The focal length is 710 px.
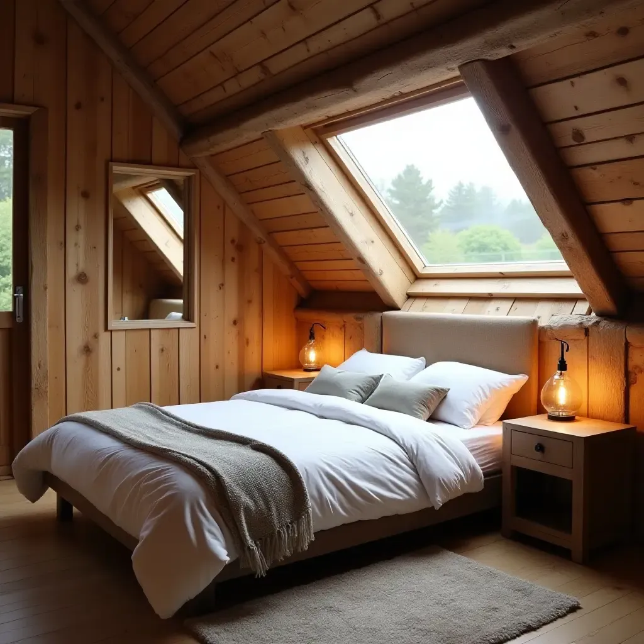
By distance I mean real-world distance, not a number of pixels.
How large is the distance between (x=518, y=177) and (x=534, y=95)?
0.35 metres

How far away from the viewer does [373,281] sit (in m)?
4.49

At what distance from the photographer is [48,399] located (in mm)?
4328

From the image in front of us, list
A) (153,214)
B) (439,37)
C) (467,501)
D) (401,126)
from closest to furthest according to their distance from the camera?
(439,37), (467,501), (401,126), (153,214)

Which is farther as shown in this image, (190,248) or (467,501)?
(190,248)

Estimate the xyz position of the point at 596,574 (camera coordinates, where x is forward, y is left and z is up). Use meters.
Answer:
(2.84, -1.10, -1.01)

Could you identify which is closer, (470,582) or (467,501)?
(470,582)

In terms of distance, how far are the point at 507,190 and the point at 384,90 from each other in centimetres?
98

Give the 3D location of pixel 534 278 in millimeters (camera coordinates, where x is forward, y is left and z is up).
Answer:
(3842, -1151, 236)

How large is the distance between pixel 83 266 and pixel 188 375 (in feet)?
3.35

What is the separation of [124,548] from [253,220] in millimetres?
2621

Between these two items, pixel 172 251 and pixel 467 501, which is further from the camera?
pixel 172 251

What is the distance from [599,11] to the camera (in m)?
2.15

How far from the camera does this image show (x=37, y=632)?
235 centimetres

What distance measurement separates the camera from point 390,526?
2.96 metres

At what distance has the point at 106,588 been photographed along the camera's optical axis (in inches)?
106

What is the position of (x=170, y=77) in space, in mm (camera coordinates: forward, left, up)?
(4297, 914, 1481)

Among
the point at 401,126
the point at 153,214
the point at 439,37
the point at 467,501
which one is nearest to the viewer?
the point at 439,37

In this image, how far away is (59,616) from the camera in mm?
2471

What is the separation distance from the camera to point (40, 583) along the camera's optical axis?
8.96 feet

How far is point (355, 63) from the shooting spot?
3.19 metres

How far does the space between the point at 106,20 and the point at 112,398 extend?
2.32 m

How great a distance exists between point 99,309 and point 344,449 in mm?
2270
